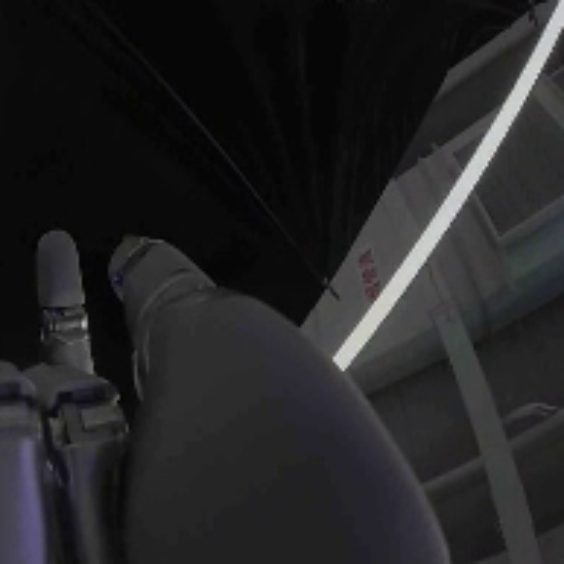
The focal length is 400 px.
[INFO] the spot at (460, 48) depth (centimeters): 137
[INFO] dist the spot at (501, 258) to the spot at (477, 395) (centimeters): 72
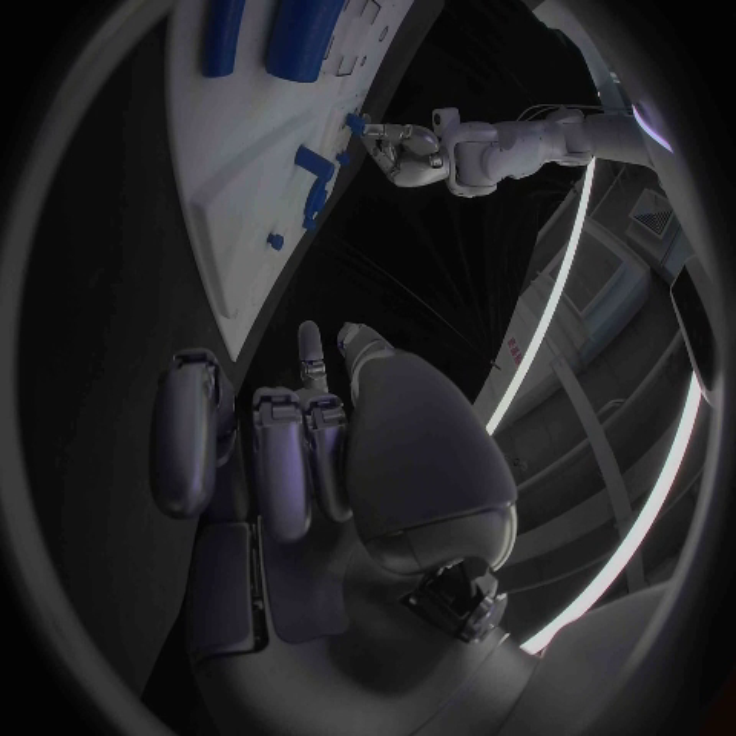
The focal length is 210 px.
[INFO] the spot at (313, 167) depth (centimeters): 14
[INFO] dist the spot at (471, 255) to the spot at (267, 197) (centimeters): 98
